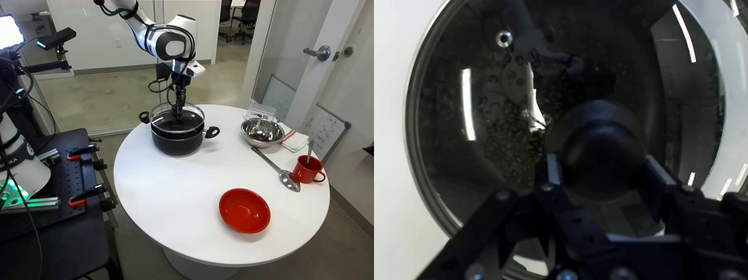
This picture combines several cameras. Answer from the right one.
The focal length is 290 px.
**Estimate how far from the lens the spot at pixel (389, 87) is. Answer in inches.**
12.3 in.

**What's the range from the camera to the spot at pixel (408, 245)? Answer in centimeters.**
37.1 cm.

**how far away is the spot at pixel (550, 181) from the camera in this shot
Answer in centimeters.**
13.6 cm.

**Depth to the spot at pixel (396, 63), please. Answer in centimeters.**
30.6 cm.

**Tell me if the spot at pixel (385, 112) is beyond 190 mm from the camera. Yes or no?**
Yes.

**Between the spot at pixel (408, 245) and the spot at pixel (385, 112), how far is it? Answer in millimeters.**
181 mm.

